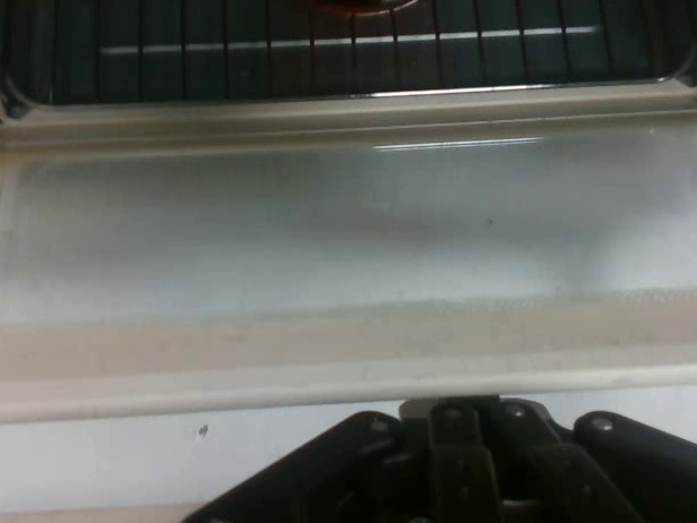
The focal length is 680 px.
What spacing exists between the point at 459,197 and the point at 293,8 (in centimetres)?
14.4

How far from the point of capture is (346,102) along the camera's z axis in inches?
14.02

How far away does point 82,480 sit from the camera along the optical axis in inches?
14.61

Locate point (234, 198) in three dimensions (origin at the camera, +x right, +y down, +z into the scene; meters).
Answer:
(-0.068, -0.038, 0.411)

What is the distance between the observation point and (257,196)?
41.2 centimetres

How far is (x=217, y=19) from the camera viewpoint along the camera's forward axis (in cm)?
37.1

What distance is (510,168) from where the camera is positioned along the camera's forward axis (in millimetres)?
420

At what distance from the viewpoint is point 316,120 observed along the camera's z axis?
0.366 m

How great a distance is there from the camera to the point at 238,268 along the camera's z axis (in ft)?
1.309

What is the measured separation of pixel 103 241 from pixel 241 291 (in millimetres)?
87

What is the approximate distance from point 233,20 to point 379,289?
168 millimetres

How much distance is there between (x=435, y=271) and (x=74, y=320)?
208mm

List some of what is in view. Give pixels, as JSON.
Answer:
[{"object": "rack", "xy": [324, 48]}]

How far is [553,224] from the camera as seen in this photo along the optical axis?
0.409 meters

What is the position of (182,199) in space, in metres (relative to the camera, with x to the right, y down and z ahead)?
(-0.099, -0.037, 0.410)
